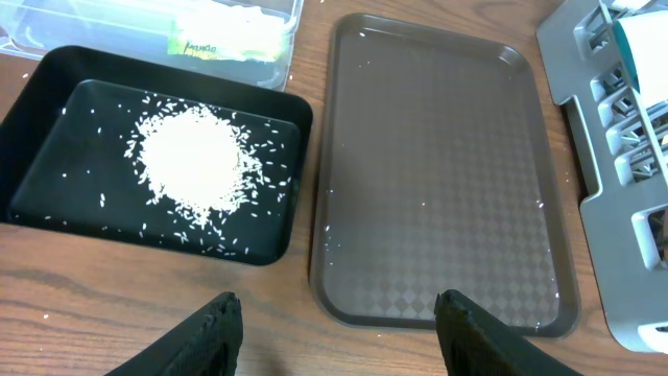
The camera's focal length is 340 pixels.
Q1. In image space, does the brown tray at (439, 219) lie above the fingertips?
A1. yes

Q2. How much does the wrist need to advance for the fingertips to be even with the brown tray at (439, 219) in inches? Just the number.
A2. 10.4

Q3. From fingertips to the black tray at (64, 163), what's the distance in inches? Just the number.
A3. 14.3

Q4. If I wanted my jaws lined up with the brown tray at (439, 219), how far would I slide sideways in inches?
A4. 4.7 right

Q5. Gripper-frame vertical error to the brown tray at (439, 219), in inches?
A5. 5.2 down

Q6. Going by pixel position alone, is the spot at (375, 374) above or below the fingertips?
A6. below

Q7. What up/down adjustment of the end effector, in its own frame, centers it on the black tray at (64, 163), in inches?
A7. 2.0 down

